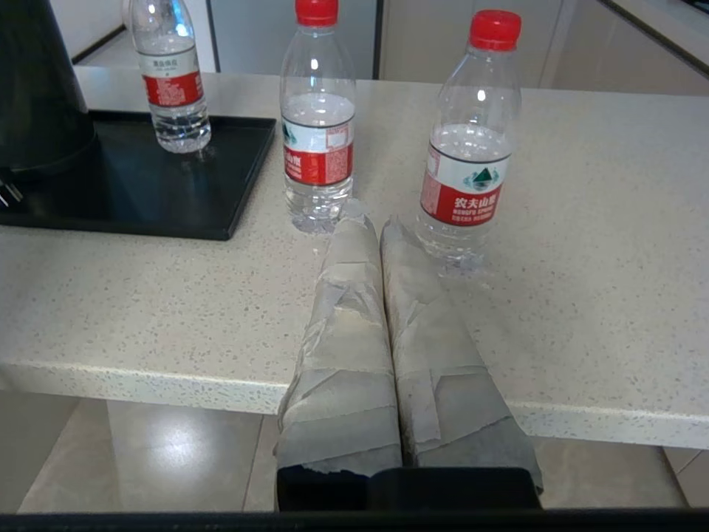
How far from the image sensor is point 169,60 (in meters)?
0.489

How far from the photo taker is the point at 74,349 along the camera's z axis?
0.344m

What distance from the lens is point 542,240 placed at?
45.4 cm

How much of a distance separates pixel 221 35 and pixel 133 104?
124.4 cm

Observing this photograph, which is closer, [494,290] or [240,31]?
[494,290]

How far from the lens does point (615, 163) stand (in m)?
0.573

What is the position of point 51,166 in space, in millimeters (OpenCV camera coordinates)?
(-335, -110, 507)

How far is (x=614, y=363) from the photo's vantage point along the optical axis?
35.8 centimetres

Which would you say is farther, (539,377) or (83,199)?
(83,199)

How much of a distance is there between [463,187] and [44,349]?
0.335 metres

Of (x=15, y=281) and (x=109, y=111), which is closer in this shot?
(x=15, y=281)

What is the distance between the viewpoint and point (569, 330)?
1.240ft

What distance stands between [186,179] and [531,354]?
38.7 cm

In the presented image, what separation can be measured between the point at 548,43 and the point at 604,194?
1517mm

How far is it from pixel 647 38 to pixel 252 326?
1.215m

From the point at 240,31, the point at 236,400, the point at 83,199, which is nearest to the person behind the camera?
the point at 236,400

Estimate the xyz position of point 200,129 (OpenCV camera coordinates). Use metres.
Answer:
(-0.183, -0.162, 0.556)

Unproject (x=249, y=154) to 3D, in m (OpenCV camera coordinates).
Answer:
(-0.126, -0.133, 0.560)

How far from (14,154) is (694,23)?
1248 millimetres

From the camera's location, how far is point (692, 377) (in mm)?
349

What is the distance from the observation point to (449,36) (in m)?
1.781

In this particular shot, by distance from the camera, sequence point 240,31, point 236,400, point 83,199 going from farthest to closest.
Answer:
point 240,31 → point 83,199 → point 236,400

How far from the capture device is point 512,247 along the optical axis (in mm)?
443
